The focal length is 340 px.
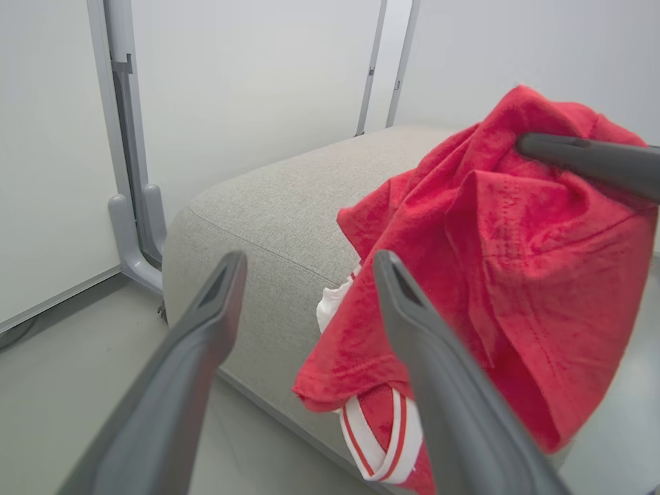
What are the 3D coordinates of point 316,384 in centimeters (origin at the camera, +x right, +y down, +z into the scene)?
(-0.9, 9.1, 22.5)

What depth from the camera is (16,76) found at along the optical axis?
456mm

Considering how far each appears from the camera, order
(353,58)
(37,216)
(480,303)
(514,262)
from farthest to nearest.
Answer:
(353,58) → (37,216) → (480,303) → (514,262)

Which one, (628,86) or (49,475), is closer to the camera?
(49,475)

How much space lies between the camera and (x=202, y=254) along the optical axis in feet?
1.460

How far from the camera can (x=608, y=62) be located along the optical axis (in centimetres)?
100.6

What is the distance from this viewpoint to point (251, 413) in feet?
1.915

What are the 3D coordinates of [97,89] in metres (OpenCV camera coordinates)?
(-0.410, -0.280, 0.564)

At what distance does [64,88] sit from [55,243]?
0.277 meters

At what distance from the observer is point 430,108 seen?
1.360 m

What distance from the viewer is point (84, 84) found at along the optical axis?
21.34 inches

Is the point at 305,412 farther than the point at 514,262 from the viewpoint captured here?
Yes

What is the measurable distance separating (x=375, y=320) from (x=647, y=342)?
43.11 inches

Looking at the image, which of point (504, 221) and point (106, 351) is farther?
point (106, 351)

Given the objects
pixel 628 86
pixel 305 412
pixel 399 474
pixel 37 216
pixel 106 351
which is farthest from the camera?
pixel 628 86

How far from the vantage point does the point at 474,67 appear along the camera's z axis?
1.206m

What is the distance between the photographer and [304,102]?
1.111 metres

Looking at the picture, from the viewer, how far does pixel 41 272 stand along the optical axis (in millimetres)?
596

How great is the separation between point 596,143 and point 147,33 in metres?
0.735

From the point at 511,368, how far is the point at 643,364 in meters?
0.972

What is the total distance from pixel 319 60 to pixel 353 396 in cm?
112.9

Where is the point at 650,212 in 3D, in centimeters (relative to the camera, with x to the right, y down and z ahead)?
(13.2, -1.4, 13.6)

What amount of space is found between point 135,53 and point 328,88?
2.448ft
